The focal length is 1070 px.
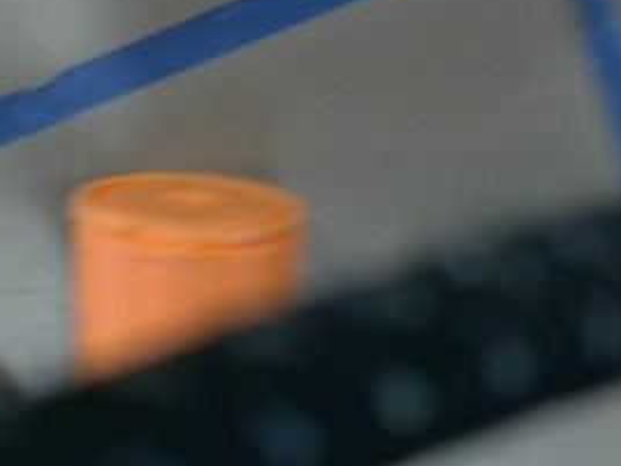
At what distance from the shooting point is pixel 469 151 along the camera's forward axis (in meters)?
0.24

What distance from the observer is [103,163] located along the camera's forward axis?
23.4 centimetres

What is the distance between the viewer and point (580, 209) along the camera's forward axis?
0.818 ft

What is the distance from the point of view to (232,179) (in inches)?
9.33

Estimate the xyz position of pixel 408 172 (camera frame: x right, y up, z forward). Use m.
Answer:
(0.022, 0.014, 0.242)

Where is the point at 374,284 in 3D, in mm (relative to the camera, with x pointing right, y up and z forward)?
(15, -12, 248)

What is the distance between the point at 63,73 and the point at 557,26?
108mm

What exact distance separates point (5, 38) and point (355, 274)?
93 mm

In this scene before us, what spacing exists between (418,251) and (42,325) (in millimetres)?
87

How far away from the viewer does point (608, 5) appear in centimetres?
23.7

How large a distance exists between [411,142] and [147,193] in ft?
0.20

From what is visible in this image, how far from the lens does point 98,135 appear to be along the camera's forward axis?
23.2cm

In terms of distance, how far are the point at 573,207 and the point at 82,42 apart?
0.382ft

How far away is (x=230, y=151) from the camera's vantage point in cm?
23.6

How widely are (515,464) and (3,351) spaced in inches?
4.94

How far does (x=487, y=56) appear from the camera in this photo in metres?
0.24

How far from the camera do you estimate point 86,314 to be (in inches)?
8.34

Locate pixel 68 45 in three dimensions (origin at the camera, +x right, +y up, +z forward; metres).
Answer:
(-0.051, 0.040, 0.226)
